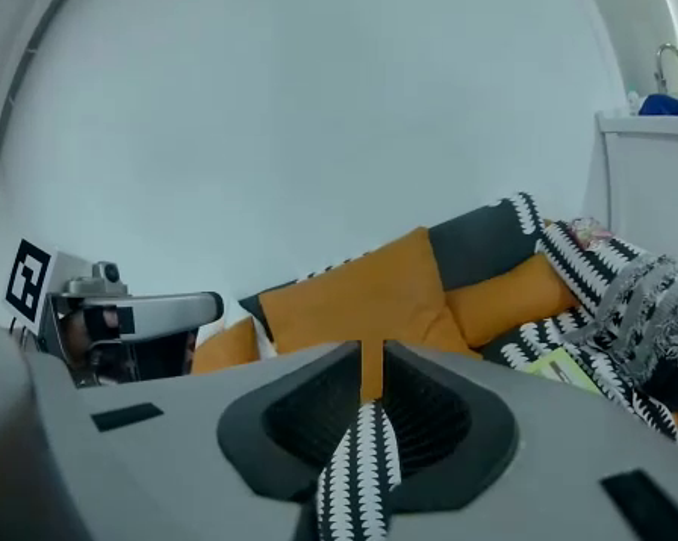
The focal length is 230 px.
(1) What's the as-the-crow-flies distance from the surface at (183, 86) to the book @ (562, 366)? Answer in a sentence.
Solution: The segment joining the surface at (183, 86) and the book @ (562, 366) has a length of 52.6 in.
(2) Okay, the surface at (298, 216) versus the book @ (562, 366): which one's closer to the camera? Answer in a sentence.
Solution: From the camera's viewpoint, the closer of the surface at (298, 216) and the book @ (562, 366) is the book @ (562, 366).
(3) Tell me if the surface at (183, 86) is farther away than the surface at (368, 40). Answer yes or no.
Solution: yes
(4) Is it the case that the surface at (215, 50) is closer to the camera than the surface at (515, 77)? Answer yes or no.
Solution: no
